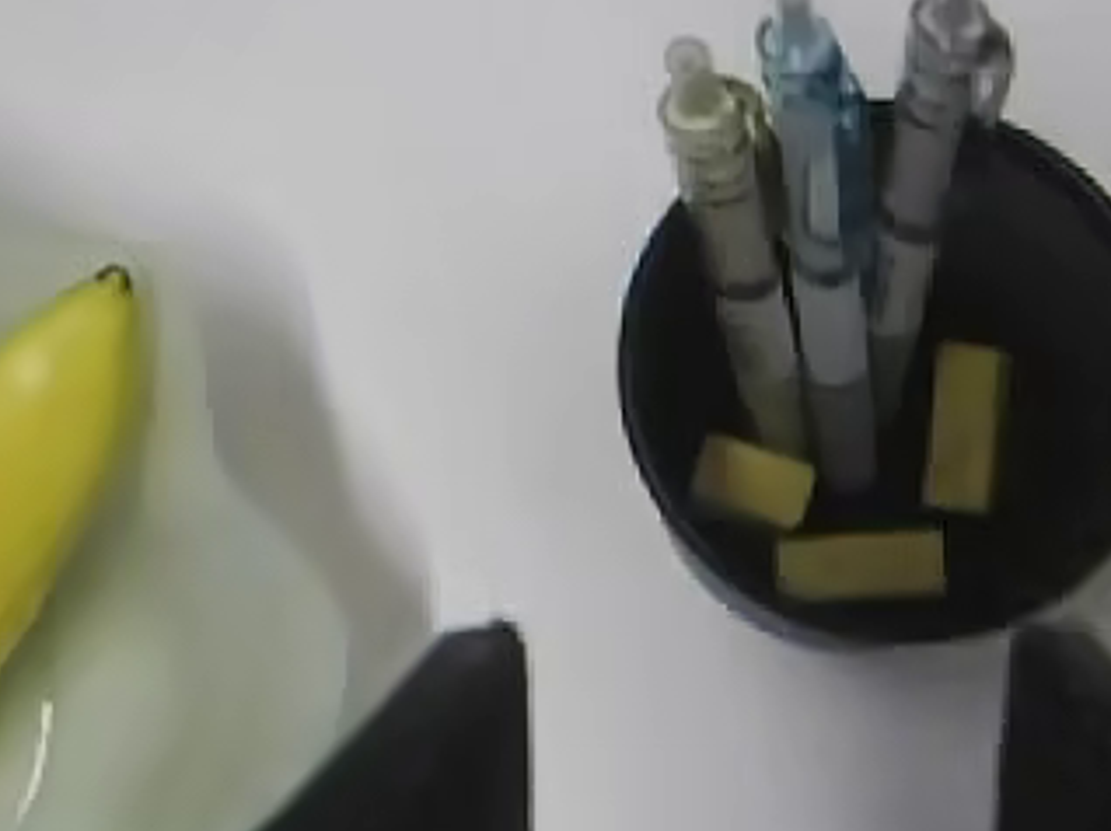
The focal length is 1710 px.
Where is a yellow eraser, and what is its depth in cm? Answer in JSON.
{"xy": [833, 563], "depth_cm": 31.5}
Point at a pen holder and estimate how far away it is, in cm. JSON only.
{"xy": [1049, 281], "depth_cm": 28.2}
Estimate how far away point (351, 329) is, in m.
0.356
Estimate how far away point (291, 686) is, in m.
0.315
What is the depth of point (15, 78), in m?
0.368
